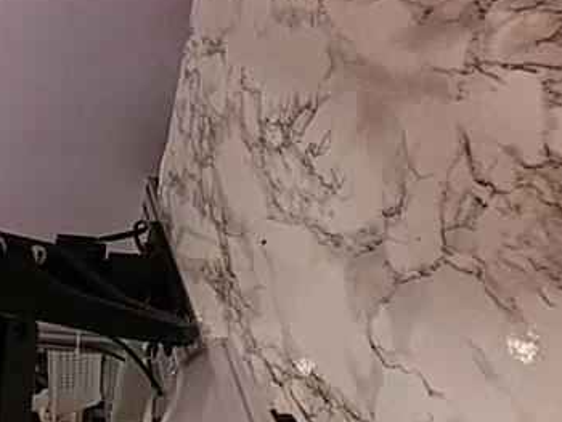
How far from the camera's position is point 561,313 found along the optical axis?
14.9 centimetres

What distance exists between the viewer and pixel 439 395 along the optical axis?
0.637ft

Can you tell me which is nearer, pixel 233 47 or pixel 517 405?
pixel 517 405

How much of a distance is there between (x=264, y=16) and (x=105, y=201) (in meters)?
0.473

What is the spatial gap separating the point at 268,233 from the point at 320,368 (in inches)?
4.33

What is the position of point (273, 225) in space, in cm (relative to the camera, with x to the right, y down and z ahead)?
(-0.5, 0.9, 35.5)

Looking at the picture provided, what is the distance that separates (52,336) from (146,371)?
0.284 meters

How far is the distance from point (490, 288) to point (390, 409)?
2.94 inches

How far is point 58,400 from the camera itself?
113.4 centimetres

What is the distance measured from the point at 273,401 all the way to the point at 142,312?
205mm

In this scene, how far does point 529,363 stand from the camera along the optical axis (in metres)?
0.158

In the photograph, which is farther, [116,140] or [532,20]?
[116,140]

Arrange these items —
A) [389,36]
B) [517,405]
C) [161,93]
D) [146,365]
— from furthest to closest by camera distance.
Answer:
[161,93] > [146,365] > [389,36] > [517,405]

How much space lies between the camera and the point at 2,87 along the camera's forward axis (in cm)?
65.1

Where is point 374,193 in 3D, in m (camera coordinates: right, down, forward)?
(0.043, -0.008, 0.250)

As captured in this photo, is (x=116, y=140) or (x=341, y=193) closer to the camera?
(x=341, y=193)

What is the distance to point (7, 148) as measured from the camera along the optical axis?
69.2cm

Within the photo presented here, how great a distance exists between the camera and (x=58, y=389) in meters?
1.127

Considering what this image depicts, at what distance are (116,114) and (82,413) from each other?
31.86 inches

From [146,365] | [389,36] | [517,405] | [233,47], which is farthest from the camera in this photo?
[146,365]

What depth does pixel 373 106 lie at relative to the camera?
0.254 meters

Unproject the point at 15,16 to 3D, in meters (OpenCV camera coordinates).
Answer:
(-0.335, -0.247, 0.616)

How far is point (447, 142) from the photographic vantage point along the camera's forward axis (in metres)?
0.205
